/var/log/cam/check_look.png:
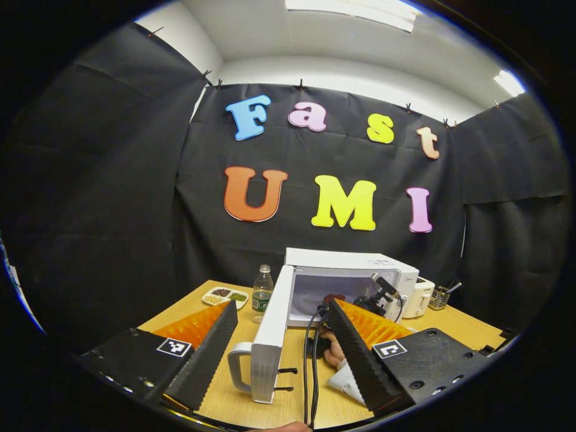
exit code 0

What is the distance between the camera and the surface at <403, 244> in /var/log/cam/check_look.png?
Approx. 889 mm.
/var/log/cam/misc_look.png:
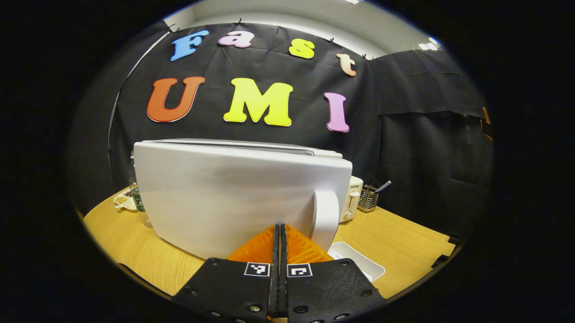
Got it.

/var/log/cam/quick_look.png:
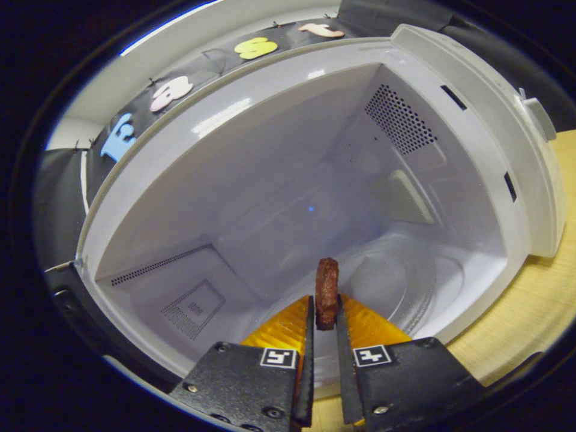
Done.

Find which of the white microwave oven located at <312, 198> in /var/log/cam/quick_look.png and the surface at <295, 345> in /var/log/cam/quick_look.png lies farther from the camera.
The white microwave oven located at <312, 198> in /var/log/cam/quick_look.png.
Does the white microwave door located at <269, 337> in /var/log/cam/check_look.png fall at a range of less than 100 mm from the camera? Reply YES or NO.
NO.
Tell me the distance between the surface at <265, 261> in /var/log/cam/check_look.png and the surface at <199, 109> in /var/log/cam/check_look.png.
Approx. 1041 mm.
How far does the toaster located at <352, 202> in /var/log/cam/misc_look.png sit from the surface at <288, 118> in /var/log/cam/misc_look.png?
Approx. 560 mm.
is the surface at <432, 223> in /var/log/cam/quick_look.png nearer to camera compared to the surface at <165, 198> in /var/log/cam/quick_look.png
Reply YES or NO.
NO.
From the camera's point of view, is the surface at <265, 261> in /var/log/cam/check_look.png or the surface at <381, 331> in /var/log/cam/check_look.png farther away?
The surface at <265, 261> in /var/log/cam/check_look.png.
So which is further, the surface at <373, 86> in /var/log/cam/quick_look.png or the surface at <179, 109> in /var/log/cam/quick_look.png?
The surface at <373, 86> in /var/log/cam/quick_look.png.
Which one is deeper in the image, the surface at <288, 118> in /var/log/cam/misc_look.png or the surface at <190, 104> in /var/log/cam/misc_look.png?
The surface at <288, 118> in /var/log/cam/misc_look.png.
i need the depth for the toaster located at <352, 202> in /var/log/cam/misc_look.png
Approx. 372 mm.
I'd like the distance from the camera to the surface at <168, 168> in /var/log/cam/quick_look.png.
Approx. 76 mm.
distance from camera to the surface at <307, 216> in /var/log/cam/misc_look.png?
Approx. 148 mm.
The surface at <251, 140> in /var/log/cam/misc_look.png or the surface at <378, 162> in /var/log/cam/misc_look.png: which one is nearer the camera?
The surface at <251, 140> in /var/log/cam/misc_look.png.
